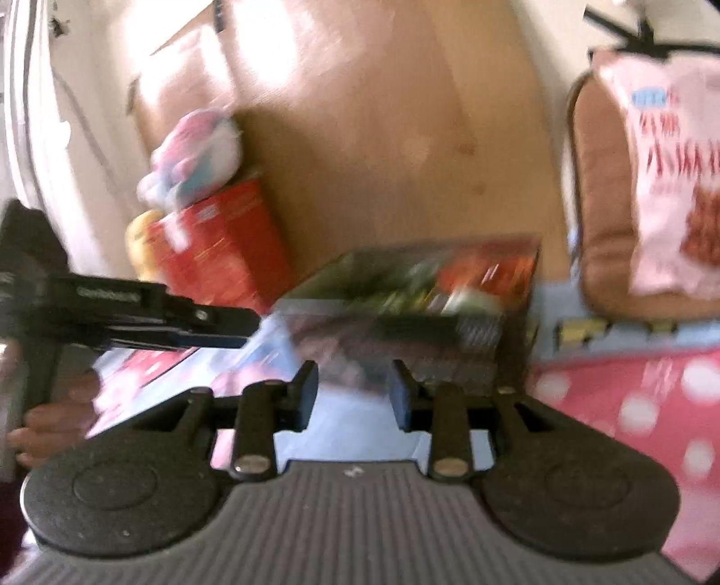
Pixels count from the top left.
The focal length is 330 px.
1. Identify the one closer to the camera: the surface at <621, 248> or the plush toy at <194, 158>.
The surface at <621, 248>.
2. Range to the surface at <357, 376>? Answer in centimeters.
Roughly 25.2 centimeters.
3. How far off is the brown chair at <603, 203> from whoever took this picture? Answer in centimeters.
Roughly 29.0 centimeters.
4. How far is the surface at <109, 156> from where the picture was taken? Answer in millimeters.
Roughly 645 millimeters.
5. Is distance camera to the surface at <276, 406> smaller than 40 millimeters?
No.
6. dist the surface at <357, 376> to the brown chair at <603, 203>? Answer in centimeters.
Roughly 32.4 centimeters.
